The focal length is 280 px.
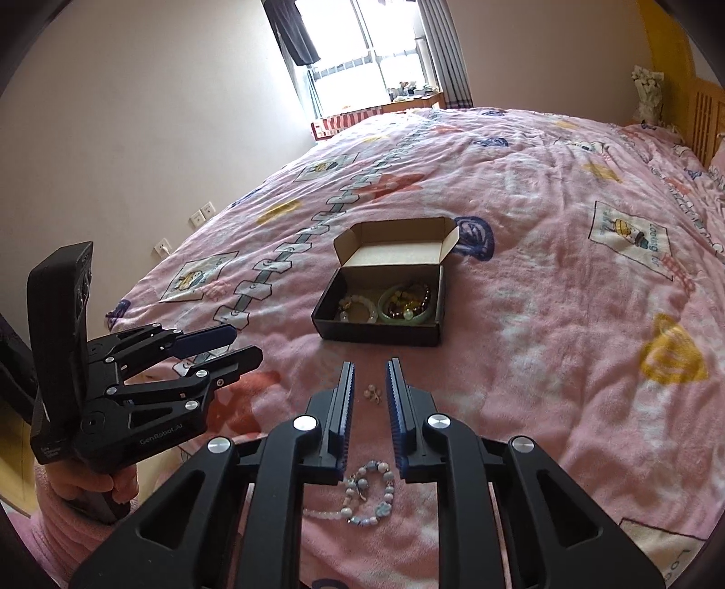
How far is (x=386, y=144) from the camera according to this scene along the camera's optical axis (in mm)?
879

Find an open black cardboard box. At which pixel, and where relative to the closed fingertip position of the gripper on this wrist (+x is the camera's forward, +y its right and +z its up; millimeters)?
(376,333), offset (179, 11, -2)

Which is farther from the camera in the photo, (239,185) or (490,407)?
(239,185)

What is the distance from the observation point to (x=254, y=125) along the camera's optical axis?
165.5 centimetres

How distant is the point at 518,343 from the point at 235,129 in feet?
6.79

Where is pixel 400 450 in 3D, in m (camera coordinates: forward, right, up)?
(0.073, 0.010, -0.044)

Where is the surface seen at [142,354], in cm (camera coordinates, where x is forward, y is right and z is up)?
(15.0, -16.0, -4.0)

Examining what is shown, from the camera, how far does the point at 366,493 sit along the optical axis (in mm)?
211

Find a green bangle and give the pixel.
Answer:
(415, 320)

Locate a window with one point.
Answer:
[363,50]

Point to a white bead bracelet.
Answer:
[358, 308]

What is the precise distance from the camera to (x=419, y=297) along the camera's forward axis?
34.6 cm

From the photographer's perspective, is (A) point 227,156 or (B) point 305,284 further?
(A) point 227,156

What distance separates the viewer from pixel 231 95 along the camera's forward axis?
139.4 cm

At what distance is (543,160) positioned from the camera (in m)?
0.57

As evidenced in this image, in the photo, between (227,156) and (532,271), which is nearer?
(532,271)

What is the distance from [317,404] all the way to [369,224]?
0.41 meters

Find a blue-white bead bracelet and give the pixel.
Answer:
(372,494)

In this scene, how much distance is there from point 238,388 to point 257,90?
219.2 centimetres

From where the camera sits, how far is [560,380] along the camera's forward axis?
8.82 inches

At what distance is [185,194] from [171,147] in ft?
1.07

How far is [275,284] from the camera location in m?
0.45
